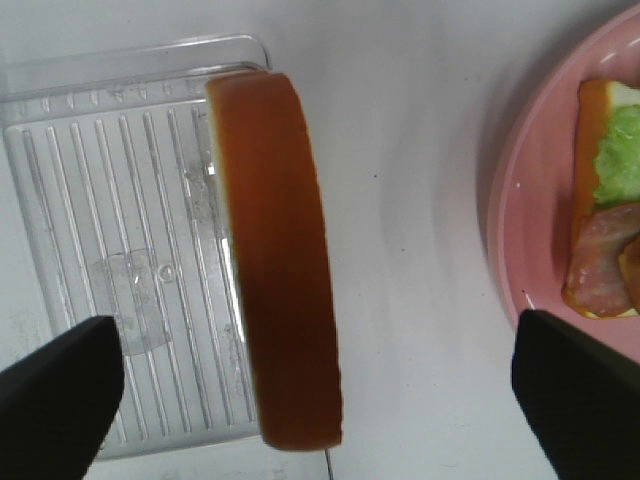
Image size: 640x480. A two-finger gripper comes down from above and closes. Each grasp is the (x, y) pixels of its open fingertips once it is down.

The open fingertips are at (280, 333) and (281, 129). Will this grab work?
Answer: No

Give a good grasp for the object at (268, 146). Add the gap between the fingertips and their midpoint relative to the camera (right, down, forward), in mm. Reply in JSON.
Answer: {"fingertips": [[205, 265], [364, 235]], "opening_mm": 44, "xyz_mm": [-9, 9, 135]}

